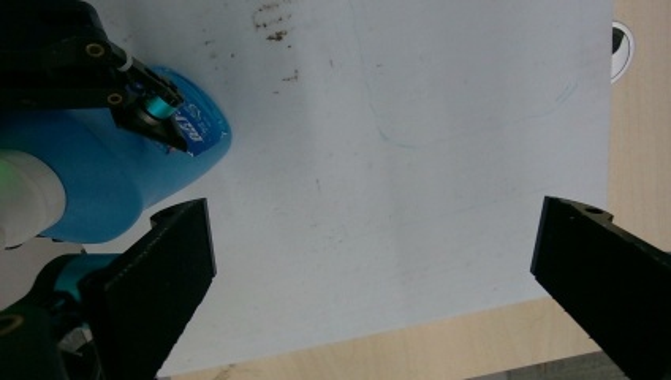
Is the printed label @ (193, 132) less than 20 inches out from the lens? Reply YES or NO.
=> YES
How far back from the lens is the spot at (204, 113) in inches?
=> 10.1
Which is at less depth: the spot at (636, 56) or the spot at (632, 217)?
=> spot at (636, 56)
